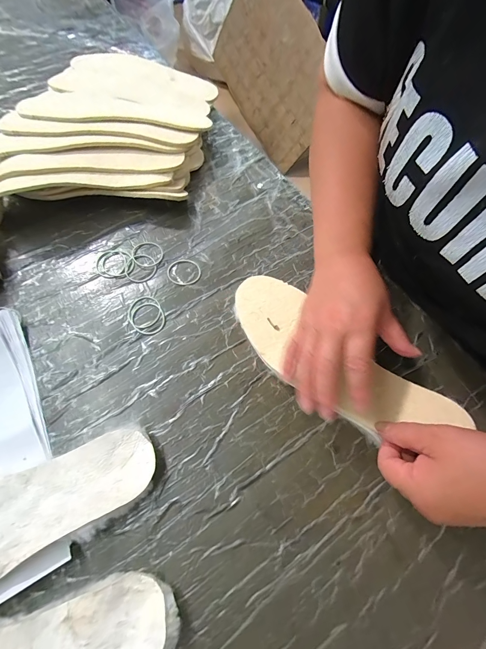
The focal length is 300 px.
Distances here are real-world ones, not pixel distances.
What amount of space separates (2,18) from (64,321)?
668 millimetres

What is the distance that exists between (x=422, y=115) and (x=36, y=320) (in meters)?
0.425

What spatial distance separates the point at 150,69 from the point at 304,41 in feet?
3.905

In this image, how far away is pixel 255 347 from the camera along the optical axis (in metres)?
0.334

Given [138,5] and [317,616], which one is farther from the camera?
[138,5]

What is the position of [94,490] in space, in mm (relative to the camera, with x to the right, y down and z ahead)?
(-137, 153, 276)

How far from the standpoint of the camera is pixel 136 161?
414mm

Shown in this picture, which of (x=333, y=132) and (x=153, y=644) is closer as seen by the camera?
(x=153, y=644)

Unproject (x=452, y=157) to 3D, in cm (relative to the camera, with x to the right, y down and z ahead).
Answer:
(14.0, -11.2, 20.1)

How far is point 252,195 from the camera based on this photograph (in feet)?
1.462

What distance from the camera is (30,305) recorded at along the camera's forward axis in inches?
14.41

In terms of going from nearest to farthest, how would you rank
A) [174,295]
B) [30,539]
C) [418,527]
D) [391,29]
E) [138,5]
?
[391,29] → [30,539] → [418,527] → [174,295] → [138,5]

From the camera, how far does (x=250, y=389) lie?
33.7cm

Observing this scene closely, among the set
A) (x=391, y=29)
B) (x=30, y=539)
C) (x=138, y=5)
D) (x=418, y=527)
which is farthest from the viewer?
(x=138, y=5)

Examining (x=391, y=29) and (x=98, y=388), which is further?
(x=98, y=388)

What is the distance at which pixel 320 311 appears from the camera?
0.287 m

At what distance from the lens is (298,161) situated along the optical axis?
153.0 cm

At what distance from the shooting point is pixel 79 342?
350 millimetres

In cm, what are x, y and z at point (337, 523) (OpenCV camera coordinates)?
(9.1, 19.1, 28.7)

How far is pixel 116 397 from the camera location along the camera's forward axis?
0.328 meters

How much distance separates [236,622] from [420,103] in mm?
429

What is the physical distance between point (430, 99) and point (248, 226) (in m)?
0.252

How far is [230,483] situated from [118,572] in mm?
119
